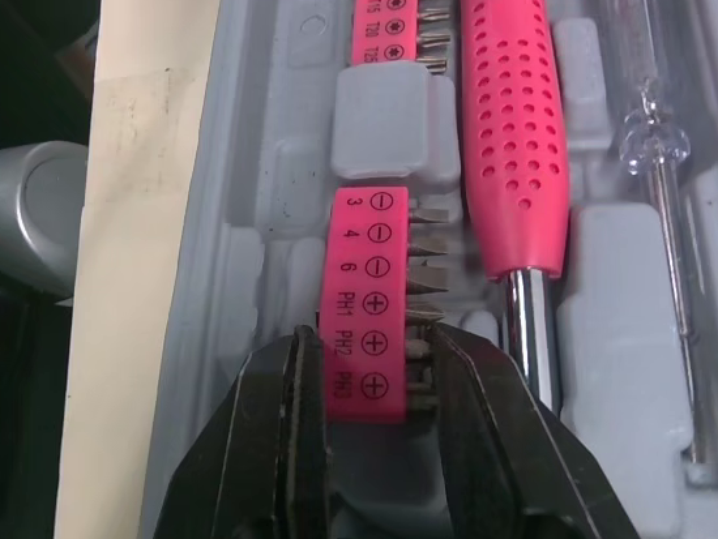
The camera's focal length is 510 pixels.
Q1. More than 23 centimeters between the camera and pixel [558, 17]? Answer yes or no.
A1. no

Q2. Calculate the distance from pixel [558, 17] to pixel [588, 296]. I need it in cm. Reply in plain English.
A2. Straight-line distance, pixel [558, 17] to pixel [588, 296]: 7.7 centimeters.

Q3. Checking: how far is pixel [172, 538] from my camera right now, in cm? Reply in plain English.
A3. Looking through the camera, pixel [172, 538] is about 5.3 centimeters away.

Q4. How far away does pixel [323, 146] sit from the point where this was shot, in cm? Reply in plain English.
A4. Seen from the camera, pixel [323, 146] lies at a depth of 13.2 centimeters.

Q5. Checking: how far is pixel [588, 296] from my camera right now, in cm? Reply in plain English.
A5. Seen from the camera, pixel [588, 296] lies at a depth of 9.9 centimeters.

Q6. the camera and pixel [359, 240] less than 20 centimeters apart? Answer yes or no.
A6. yes

